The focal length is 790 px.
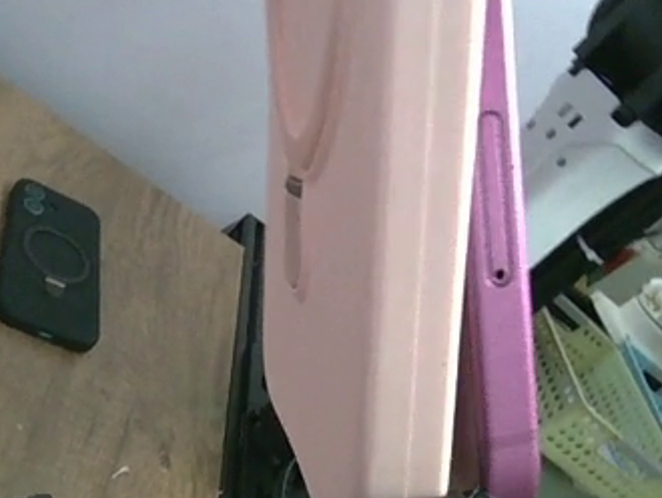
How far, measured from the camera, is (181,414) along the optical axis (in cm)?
55.2

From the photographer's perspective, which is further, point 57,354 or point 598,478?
point 598,478

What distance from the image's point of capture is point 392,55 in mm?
81

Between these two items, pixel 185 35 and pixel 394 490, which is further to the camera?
pixel 185 35

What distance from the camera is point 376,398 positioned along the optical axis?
8.7 cm

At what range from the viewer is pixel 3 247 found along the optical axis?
1.737 ft

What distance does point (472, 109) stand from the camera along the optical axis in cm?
8.3

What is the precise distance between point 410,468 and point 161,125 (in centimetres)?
72.7

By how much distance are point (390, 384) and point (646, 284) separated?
1.55 m

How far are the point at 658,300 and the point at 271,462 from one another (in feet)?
3.72

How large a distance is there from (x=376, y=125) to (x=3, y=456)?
408 millimetres

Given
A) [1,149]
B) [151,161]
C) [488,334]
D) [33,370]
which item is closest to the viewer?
[488,334]

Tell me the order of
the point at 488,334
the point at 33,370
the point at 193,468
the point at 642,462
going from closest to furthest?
the point at 488,334 → the point at 33,370 → the point at 193,468 → the point at 642,462

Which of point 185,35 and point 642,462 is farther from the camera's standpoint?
point 642,462

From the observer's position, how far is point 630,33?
419 millimetres

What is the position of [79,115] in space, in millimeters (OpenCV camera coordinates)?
(-252, -134, 765)

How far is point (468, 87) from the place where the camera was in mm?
82

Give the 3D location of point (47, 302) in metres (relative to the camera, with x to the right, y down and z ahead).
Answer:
(-0.193, 0.036, 0.516)

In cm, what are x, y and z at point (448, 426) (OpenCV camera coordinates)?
(1.3, 2.0, 8.9)

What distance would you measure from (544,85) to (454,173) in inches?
29.14

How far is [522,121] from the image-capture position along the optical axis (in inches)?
31.34

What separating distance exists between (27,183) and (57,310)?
0.408 ft

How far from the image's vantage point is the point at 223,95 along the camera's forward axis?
765mm
